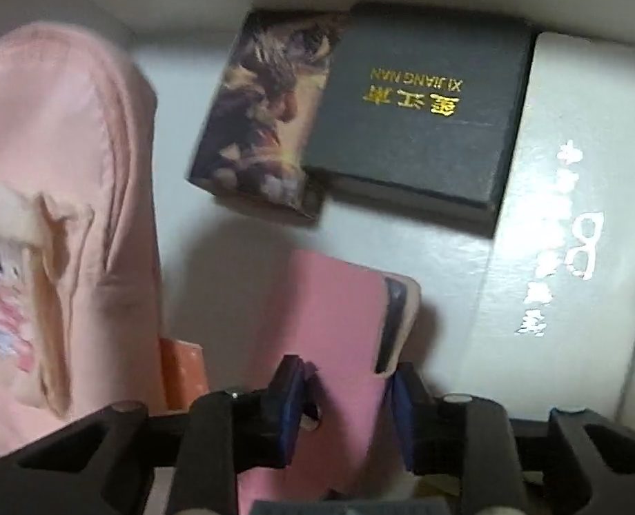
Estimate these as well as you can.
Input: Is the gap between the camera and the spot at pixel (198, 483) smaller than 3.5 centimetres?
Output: No.
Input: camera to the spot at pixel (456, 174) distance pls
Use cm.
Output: Roughly 16 centimetres.
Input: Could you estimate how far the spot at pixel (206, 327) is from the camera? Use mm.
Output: Roughly 227 millimetres.
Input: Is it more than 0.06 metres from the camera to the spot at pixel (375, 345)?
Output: Yes.
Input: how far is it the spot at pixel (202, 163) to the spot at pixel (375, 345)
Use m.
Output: Roughly 0.12 metres.
